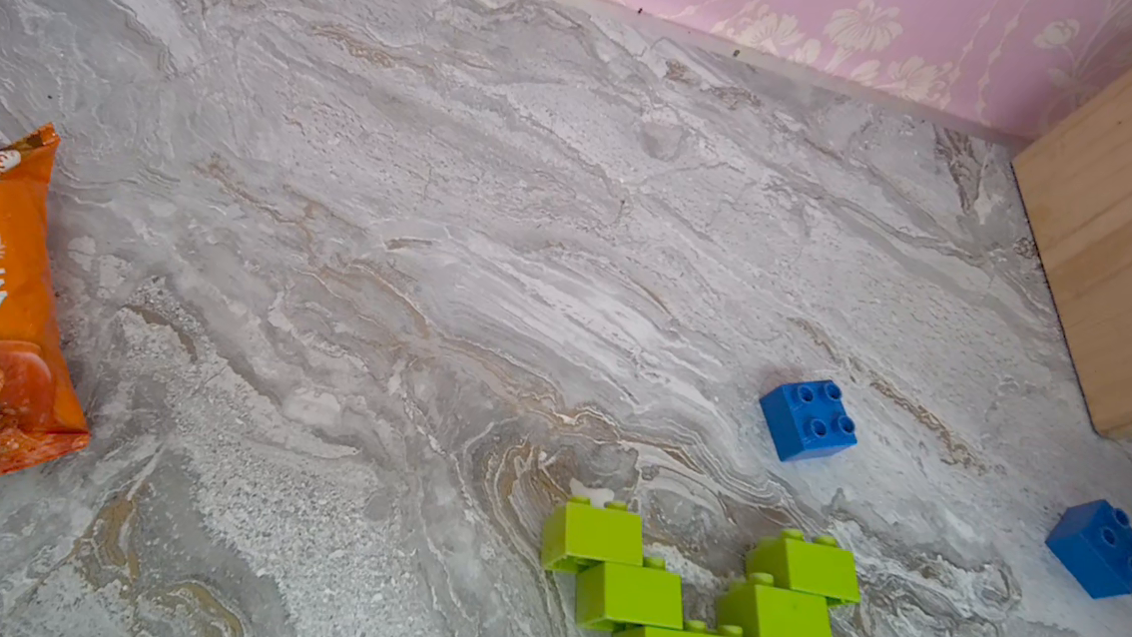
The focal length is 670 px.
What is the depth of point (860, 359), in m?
0.376
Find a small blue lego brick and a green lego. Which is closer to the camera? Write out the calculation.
Small blue lego brick: pixel (1097, 546), depth ≈ 33.1 cm
Green lego: pixel (785, 616), depth ≈ 26.6 cm
Comparison: 26.6 < 33.1
Closer to the camera: green lego
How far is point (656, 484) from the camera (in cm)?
31.4
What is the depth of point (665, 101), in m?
0.437
